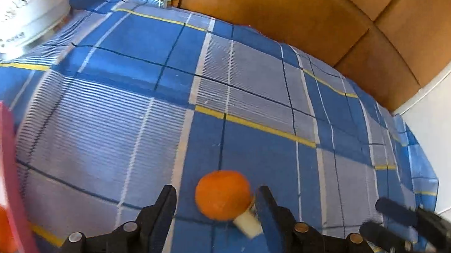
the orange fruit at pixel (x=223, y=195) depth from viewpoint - 13.1 centimeters
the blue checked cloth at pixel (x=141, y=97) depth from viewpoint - 17.9 centimeters
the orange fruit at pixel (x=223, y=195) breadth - 4.1 centimeters
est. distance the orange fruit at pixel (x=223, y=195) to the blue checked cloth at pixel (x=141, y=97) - 12.3 centimeters
